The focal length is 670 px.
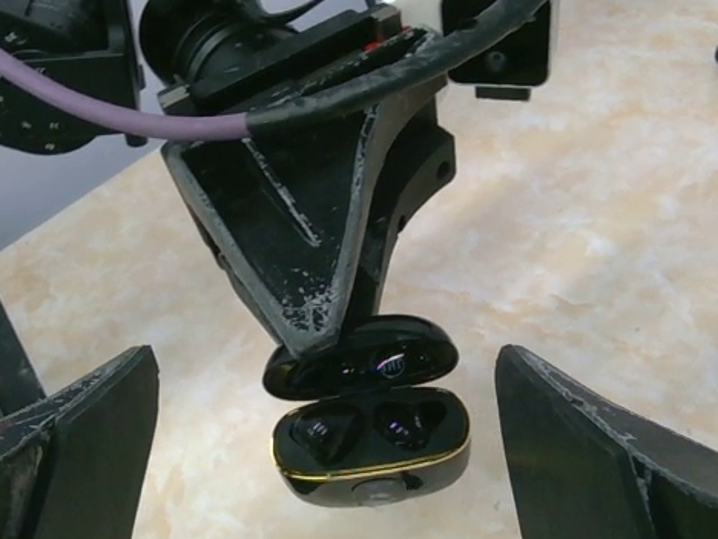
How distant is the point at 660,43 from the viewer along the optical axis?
590 millimetres

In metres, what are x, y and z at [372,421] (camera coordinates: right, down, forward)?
(0.003, 0.040, 0.175)

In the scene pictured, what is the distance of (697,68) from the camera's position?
55.5cm

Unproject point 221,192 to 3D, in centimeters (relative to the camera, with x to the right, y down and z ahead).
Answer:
(-4.2, -2.3, 20.0)

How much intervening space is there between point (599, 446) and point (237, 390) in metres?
0.38

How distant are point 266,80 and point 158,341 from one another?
331mm

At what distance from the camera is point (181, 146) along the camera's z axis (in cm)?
20.5

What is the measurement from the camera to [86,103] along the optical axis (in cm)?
21.5

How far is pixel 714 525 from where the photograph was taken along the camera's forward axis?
0.07m

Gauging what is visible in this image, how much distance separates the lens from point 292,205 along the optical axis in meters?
0.20

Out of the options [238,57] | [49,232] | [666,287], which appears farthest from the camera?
[49,232]

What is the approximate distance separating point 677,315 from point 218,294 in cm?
32.4

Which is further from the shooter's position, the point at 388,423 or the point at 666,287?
the point at 666,287

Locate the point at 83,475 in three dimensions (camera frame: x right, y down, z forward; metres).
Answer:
(-0.043, 0.032, 0.103)

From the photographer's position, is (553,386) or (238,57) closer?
(553,386)

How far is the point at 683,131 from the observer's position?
0.51 metres

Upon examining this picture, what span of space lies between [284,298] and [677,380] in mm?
283

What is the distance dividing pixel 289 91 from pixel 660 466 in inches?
6.48

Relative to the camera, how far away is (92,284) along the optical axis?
0.57 meters

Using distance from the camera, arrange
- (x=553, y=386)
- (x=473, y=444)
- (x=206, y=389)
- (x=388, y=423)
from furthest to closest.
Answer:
(x=206, y=389), (x=473, y=444), (x=388, y=423), (x=553, y=386)

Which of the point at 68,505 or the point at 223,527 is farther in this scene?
the point at 223,527

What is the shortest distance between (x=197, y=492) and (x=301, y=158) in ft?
0.90

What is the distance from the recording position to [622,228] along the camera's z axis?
0.46 metres
